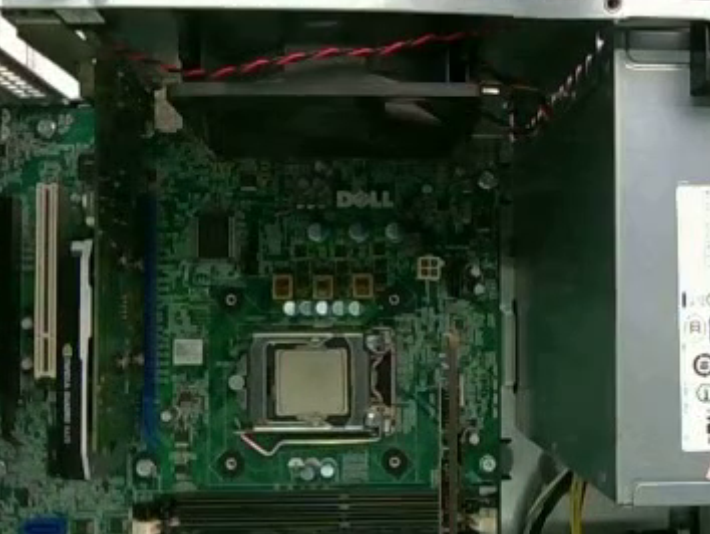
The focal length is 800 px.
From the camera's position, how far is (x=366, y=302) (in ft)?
1.20

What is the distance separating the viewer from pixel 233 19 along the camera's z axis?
22.3cm

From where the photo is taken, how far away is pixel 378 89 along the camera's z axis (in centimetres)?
23.0

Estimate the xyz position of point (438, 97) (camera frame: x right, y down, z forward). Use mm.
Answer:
(24, -49, 233)

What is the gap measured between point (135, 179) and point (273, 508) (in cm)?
15.8

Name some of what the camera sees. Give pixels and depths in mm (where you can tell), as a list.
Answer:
- black slot rails (291, 522): 359 mm
- ram (452, 472)

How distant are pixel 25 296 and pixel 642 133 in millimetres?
272

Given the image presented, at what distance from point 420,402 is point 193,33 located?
20.1 centimetres

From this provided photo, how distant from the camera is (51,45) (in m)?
0.28

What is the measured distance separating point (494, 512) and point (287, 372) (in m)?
0.11

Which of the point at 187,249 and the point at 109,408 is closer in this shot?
the point at 109,408

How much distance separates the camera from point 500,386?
368 millimetres

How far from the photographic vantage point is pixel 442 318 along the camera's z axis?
36.8 cm

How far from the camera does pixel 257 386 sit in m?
0.36

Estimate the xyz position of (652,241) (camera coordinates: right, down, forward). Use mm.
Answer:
(87, -7, 228)

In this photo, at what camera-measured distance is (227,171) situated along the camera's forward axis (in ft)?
1.22

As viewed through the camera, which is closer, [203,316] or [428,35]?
[428,35]

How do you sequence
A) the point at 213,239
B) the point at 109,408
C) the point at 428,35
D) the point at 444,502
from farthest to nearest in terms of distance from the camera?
the point at 213,239, the point at 444,502, the point at 109,408, the point at 428,35
